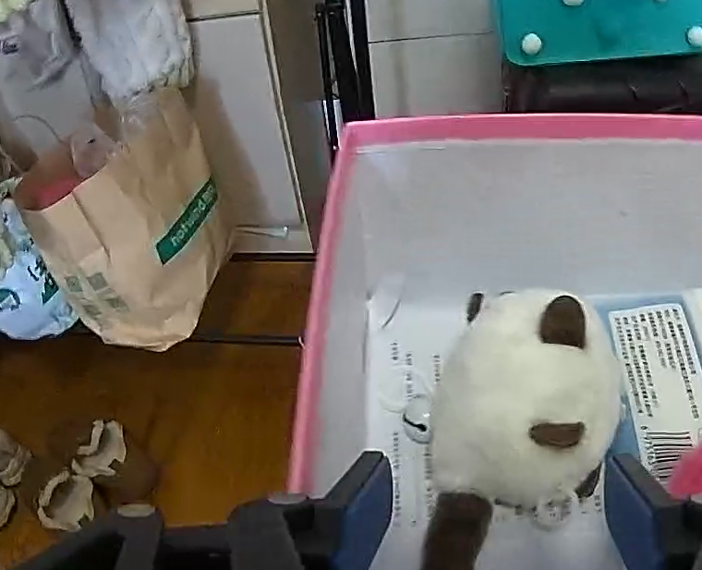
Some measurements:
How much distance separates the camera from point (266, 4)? Looks like 1.090 meters.
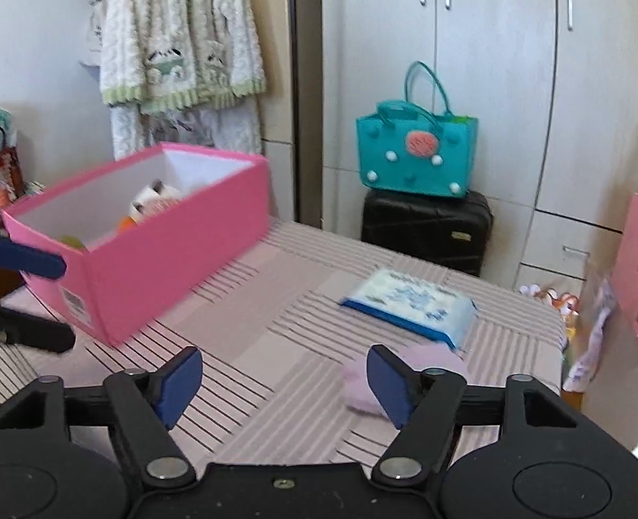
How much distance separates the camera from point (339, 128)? Looks like 1.220 meters.
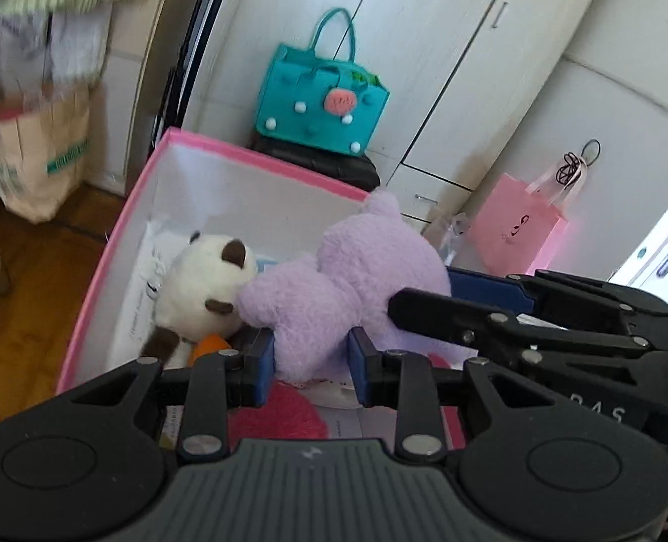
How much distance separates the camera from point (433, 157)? Looks like 1.202 meters.
